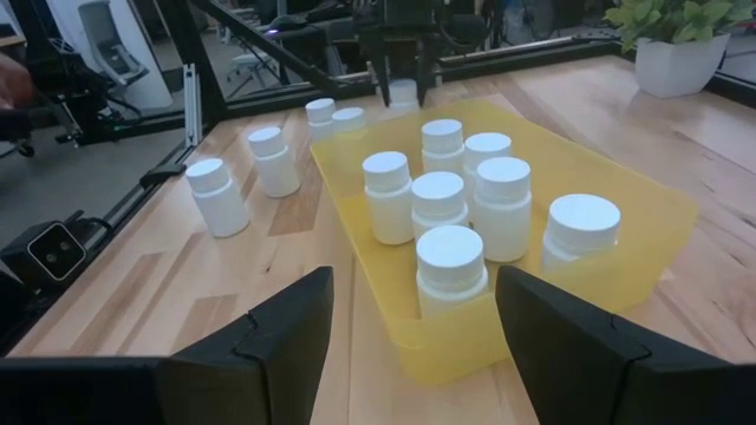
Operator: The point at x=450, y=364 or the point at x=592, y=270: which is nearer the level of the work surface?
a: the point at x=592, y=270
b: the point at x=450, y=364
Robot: b
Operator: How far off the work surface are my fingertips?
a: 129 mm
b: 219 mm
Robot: a
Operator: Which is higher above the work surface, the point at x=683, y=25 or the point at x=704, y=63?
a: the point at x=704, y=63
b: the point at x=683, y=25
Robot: b
